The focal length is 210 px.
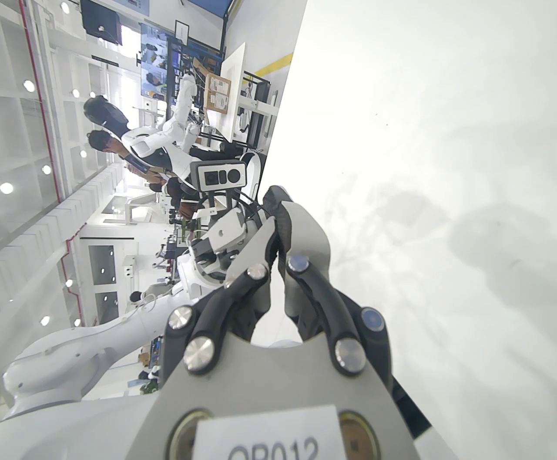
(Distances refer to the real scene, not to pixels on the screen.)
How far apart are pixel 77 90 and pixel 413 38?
6459 mm

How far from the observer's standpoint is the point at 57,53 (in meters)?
3.566

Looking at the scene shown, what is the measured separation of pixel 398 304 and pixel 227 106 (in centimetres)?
161.6

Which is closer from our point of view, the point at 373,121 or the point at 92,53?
the point at 373,121

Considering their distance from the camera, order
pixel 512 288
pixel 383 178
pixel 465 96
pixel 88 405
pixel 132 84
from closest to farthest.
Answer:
1. pixel 512 288
2. pixel 465 96
3. pixel 383 178
4. pixel 88 405
5. pixel 132 84

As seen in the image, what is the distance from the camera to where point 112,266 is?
15.788ft

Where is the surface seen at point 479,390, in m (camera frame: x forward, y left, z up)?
(0.173, -0.175, -0.150)

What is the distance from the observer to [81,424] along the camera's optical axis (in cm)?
26.7

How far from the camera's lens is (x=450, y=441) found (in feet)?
0.617

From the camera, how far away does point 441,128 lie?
20.7 cm

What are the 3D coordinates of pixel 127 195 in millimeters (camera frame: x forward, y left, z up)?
(4989, 3965, 651)

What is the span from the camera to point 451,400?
18.9 cm

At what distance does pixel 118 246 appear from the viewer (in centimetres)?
467.5

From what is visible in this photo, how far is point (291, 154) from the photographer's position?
46.7 centimetres

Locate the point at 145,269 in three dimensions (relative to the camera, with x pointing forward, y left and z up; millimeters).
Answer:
(5033, 3518, -1264)

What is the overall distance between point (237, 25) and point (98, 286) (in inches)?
248.57

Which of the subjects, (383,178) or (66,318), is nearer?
(383,178)

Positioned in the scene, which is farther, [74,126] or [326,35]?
[74,126]

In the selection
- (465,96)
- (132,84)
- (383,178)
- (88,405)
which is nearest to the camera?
(465,96)

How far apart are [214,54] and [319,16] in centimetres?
427.7

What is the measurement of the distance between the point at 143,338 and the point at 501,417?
0.613 meters

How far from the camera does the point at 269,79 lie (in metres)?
2.096

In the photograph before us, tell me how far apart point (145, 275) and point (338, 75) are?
20.371ft
